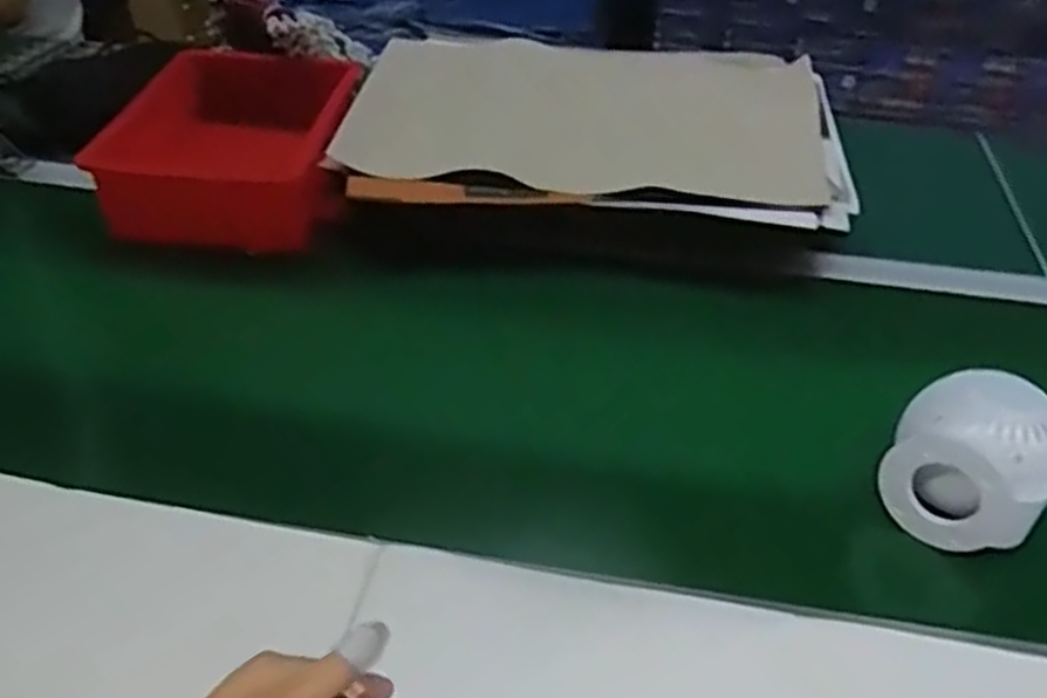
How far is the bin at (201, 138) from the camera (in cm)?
94.1
